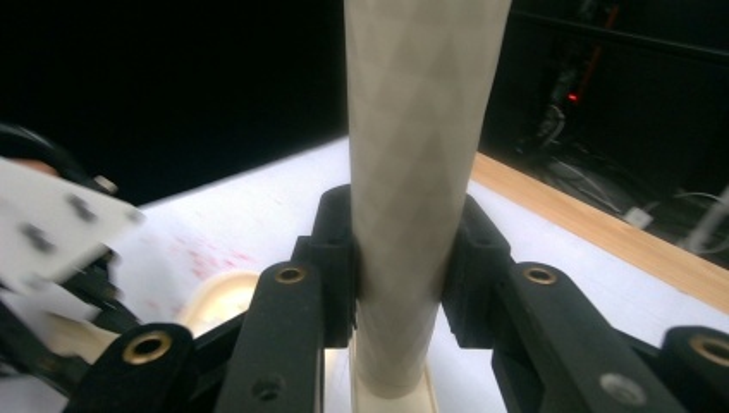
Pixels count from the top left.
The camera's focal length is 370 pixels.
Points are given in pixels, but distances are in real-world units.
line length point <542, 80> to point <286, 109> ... 50.5in.
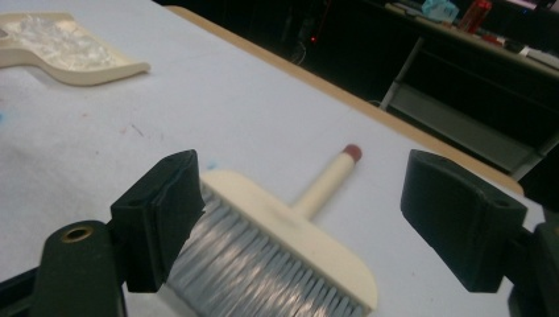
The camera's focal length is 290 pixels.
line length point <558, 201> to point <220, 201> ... 73.3in.
